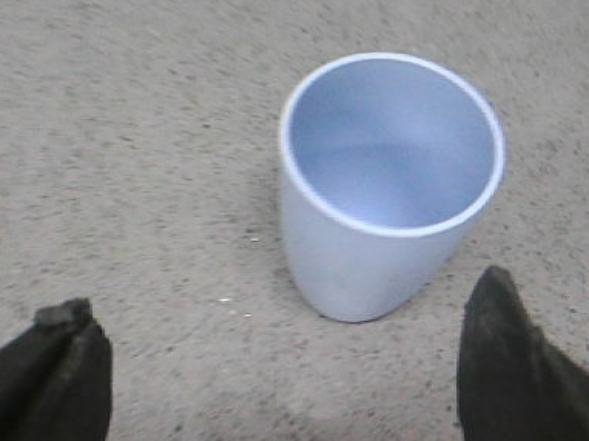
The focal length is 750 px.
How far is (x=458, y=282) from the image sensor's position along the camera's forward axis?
35.2 cm

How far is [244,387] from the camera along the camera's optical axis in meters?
0.32

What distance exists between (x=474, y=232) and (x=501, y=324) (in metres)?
0.27

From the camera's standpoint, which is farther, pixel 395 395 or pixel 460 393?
pixel 395 395

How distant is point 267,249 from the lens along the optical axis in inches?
13.99

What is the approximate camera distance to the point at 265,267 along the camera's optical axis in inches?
13.80

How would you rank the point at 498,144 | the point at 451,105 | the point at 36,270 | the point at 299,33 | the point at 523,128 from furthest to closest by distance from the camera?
the point at 299,33, the point at 523,128, the point at 36,270, the point at 451,105, the point at 498,144

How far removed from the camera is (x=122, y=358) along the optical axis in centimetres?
32.4

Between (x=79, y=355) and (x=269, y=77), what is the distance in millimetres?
326

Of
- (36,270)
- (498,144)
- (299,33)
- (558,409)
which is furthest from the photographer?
(299,33)

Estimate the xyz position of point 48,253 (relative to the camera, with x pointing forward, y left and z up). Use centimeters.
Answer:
(34.8, 11.2, -1.5)

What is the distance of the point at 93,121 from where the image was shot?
388 mm

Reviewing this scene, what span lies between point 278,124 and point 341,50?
0.213ft

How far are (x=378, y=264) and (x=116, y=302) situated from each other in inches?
5.24

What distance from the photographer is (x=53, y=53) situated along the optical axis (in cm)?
41.0

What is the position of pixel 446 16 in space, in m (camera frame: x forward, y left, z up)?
(0.444, -0.090, 0.121)

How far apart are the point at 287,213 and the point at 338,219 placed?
0.124 ft

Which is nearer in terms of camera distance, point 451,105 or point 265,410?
point 451,105

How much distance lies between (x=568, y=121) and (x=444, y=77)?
0.526 ft

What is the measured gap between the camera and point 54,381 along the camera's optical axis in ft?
0.31

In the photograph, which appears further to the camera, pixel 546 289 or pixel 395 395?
pixel 546 289

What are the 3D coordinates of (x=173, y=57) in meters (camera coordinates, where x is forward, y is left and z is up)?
(0.414, 0.067, 0.090)

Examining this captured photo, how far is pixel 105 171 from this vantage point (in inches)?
14.65
